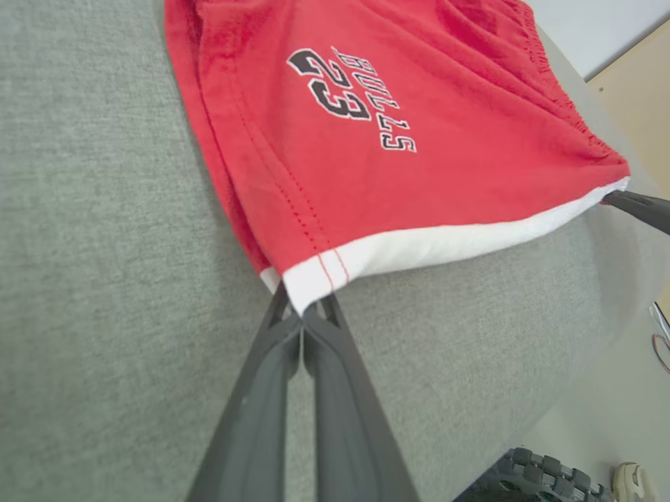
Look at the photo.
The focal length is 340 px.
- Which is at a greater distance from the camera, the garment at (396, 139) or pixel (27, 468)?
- Farther: the garment at (396, 139)
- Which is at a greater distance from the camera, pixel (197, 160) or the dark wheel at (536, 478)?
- Farther: the dark wheel at (536, 478)
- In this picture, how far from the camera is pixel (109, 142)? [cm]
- Approximately 9.8 centimetres.
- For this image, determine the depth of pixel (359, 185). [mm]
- It's roughly 127 millimetres from the lens.
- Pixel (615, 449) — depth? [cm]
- Somewhere near 73.1 centimetres.
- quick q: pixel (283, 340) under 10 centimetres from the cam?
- yes
